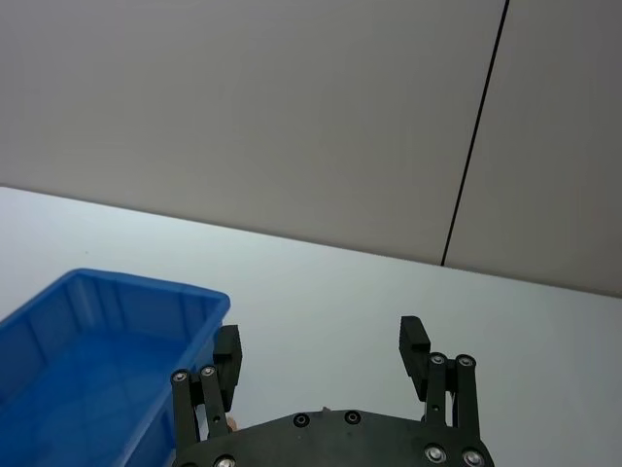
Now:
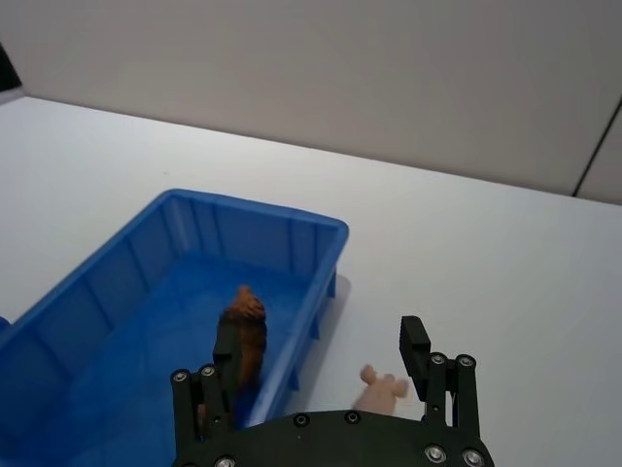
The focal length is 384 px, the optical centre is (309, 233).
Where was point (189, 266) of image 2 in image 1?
[91, 339]
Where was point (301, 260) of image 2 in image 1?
[194, 329]
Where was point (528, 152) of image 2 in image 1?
[400, 229]
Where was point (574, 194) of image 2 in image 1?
[442, 263]
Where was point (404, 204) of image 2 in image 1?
[297, 276]
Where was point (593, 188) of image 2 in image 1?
[456, 258]
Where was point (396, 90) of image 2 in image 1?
[290, 180]
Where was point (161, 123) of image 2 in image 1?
[85, 204]
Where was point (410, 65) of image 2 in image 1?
[299, 160]
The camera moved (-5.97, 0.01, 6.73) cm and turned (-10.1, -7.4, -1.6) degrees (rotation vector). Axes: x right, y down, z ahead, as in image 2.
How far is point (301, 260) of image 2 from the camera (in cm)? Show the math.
Match in image 1: (194, 329)
Lens distortion: small
With the camera's turn undone = (194, 329) rotated by (10.1, 7.4, 1.6) degrees = (247, 255)
Shift in x = 247 - 301 = -54 px
Pixels from centre = 247 - 309 = -62 px
Depth = (focal length * move right - pixels from centre * move ahead) / shift = (384 * (-5.97) - (-62) * 6.73) / (-54) = (-2292.48 - (-417.26)) / (-54) = -1875.22 / (-54) = 34.7 cm
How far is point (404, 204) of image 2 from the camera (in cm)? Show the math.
Match in image 1: (297, 276)
Lens distortion: small
With the camera's turn undone = (297, 276) rotated by (10.1, 7.4, 1.6) degrees = (347, 208)
Shift in x = 347 - 404 = -57 px
Pixels from centre = 347 - 309 = 38 px
Depth = (focal length * move right - pixels from centre * move ahead) / shift = (384 * (-5.97) - 38 * 6.73) / (-57) = (-2292.48 - 255.74) / (-57) = -2548.22 / (-57) = 44.7 cm
